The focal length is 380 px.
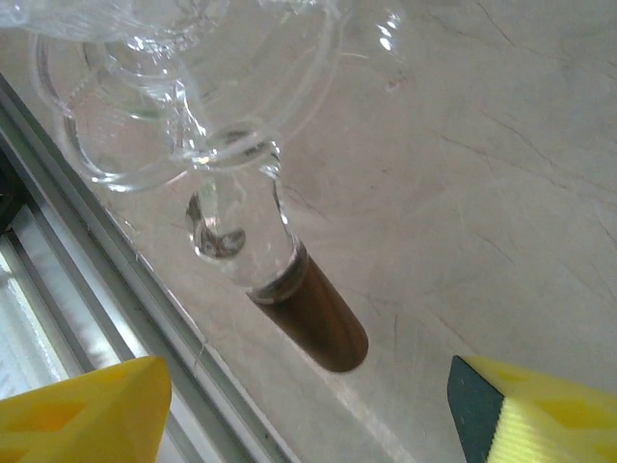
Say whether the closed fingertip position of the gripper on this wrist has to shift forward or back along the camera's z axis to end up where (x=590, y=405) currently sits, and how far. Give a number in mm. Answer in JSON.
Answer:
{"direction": "back", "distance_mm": 25}

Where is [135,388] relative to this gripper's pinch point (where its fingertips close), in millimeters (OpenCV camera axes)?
(-36, -3, -16)

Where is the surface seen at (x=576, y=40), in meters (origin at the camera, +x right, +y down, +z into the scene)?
(0.113, -0.080, 0.156)

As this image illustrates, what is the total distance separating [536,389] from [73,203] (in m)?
0.285

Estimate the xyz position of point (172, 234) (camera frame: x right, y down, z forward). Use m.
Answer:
(-0.078, 0.001, 0.224)

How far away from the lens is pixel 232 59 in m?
0.225

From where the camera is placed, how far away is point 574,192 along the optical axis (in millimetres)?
149

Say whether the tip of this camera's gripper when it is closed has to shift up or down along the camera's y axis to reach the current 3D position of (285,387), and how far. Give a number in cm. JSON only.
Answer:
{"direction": "down", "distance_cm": 4.0}

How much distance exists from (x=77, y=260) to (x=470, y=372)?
0.255m

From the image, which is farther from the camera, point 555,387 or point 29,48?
point 29,48

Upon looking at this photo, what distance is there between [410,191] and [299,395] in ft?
0.361

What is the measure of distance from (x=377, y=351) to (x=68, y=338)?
0.203m

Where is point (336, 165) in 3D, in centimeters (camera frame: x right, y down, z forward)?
(1.7, -3.4, 19.0)

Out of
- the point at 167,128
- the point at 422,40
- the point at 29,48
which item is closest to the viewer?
the point at 422,40

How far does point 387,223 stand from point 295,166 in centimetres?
5.7

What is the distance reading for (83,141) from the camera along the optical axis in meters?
0.267

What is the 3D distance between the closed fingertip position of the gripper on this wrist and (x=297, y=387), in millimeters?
97

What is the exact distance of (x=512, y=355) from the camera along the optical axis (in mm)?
150

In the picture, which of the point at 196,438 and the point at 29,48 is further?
the point at 29,48

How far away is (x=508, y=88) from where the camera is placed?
0.164 meters

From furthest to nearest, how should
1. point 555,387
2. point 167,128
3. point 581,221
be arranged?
point 167,128, point 581,221, point 555,387

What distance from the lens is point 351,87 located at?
193 mm

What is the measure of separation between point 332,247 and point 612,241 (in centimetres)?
11.2

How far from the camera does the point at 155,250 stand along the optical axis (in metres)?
0.227

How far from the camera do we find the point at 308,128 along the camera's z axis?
0.199 meters

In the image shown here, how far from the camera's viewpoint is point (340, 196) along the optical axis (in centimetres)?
18.7

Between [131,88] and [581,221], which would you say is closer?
[581,221]
